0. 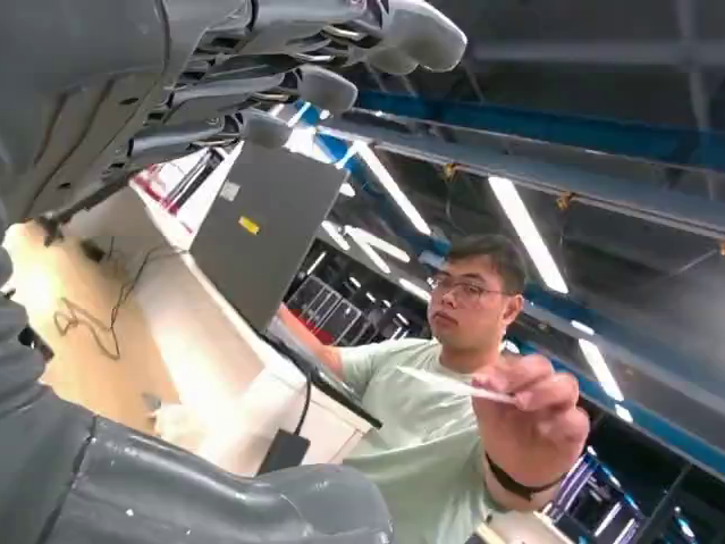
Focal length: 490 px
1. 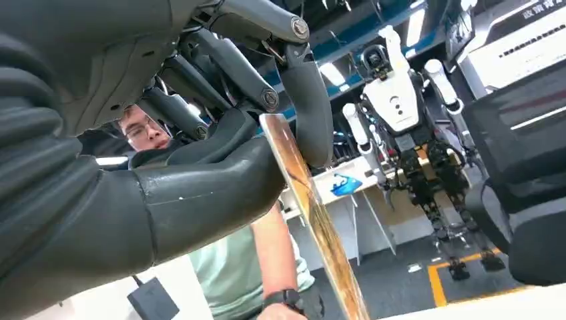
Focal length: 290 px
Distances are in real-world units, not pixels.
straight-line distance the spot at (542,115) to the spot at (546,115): 1.2 cm
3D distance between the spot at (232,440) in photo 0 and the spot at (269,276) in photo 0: 22.5 cm
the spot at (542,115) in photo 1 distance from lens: 110.0 cm
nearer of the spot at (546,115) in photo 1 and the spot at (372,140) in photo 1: The spot at (546,115) in photo 1
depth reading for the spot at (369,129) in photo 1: 199.0 cm
